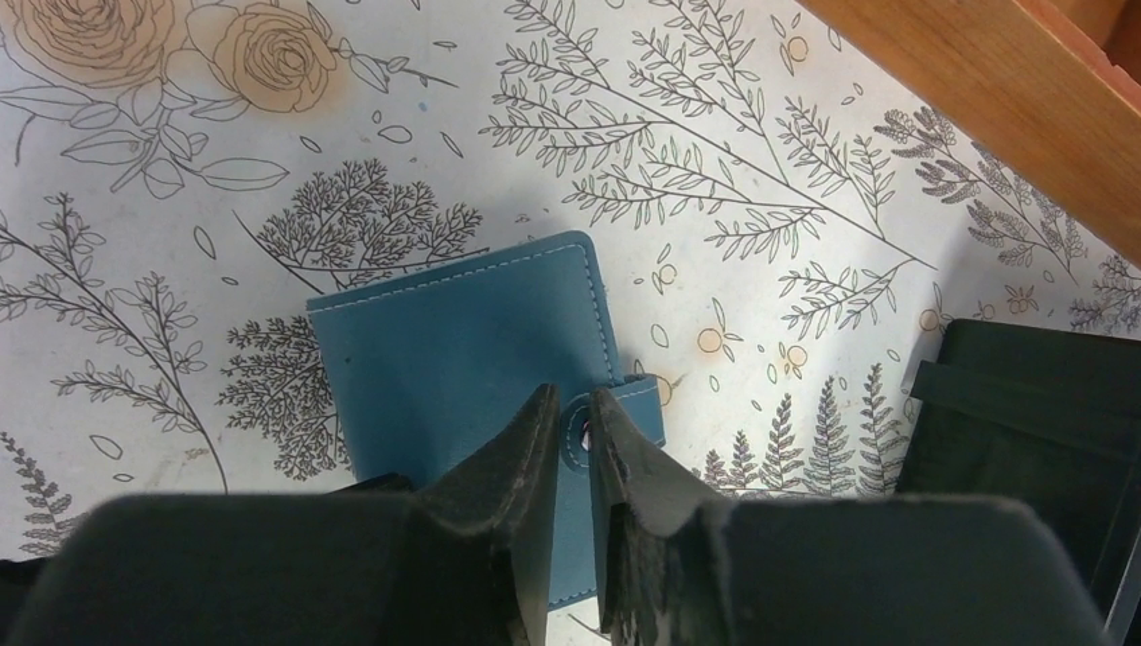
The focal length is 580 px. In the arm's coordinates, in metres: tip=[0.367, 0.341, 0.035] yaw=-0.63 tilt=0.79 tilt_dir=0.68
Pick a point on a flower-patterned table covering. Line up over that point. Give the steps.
Flower-patterned table covering: pixel (271, 154)
Going straight down, the gripper lands at: (566, 395)
Error right in the image ≈ -0.074 m
Error up in the image ≈ 0.065 m
Image right, in the arm's axes = (cos(yaw), sin(yaw)) = (cos(-0.63), sin(-0.63)) = (0.808, -0.589)
Image up, in the arm's axes = (-sin(yaw), cos(yaw)) = (0.589, 0.808)
Move = error right * image right + error up * image up = -0.074 * (0.808, -0.589) + 0.065 * (0.589, 0.808) = (-0.022, 0.096) m
Target = tip + move = (0.367, 0.341) + (-0.022, 0.096) = (0.345, 0.437) m
Distance to move = sqrt((-0.022)^2 + 0.096^2) = 0.098 m
Lined up to begin with (within 0.02 m)? 0.098 >= 0.02, so no
